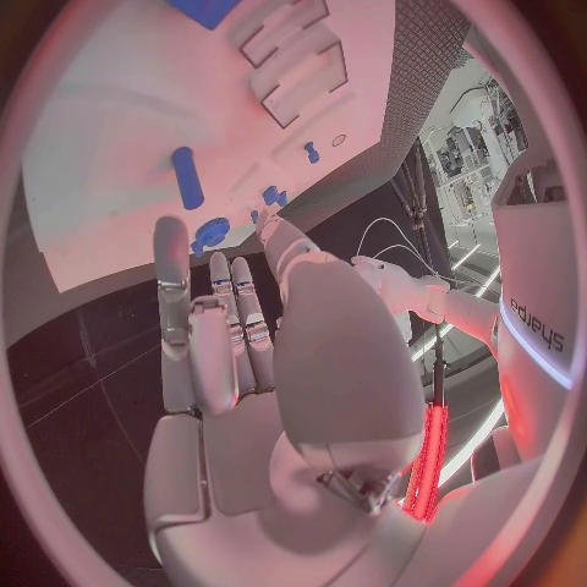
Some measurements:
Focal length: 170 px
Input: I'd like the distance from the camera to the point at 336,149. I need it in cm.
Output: 21.2
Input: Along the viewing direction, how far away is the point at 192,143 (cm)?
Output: 10.4
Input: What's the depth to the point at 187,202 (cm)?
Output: 9.7
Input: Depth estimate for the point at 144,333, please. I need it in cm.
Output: 56.9
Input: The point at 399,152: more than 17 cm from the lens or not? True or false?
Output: true
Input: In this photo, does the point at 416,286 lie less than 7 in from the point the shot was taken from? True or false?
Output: false
